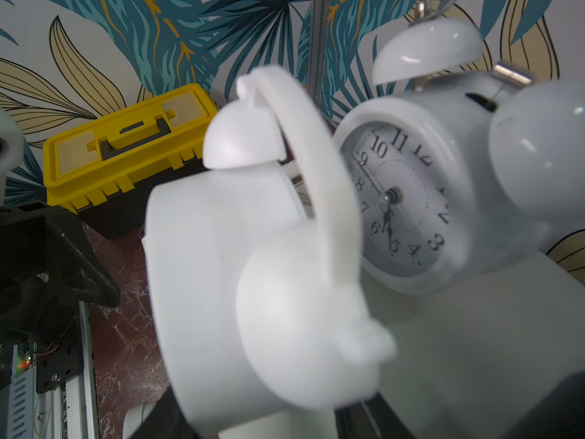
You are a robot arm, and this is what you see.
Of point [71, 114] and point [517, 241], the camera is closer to point [517, 241].
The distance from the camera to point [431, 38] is 90 millimeters.
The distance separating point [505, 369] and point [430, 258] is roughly 67 millimeters.
